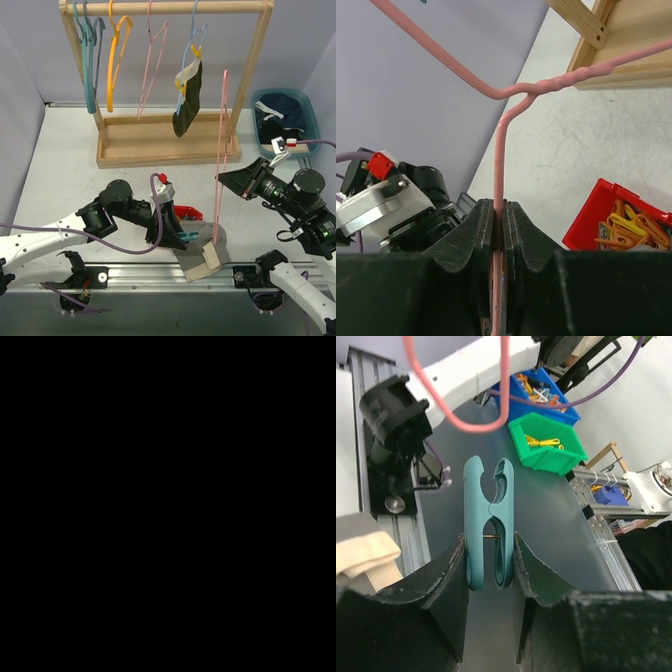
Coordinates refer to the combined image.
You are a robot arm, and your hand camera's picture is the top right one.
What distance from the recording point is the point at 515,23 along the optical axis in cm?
85.9

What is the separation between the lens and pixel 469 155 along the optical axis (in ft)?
2.942

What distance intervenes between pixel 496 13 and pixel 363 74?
0.412 m

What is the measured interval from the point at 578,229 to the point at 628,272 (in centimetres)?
43.9

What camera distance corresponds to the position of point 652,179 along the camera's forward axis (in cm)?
45.7

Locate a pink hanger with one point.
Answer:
(502,148)

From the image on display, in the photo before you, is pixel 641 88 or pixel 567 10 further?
pixel 567 10

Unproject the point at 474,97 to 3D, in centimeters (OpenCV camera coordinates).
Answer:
(-8.7, -21.1, 85.5)

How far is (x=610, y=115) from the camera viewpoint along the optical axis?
1.854ft

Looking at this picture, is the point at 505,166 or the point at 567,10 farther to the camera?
the point at 505,166

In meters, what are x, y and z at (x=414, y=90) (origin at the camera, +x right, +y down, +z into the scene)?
(-0.243, -0.210, 0.764)

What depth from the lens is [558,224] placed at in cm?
57.7

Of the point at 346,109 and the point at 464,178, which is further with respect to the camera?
the point at 464,178

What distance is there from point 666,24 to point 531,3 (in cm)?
47.3

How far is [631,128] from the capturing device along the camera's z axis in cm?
52.1

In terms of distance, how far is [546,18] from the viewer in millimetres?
886

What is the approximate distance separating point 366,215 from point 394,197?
2.6 cm

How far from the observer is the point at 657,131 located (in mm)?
479
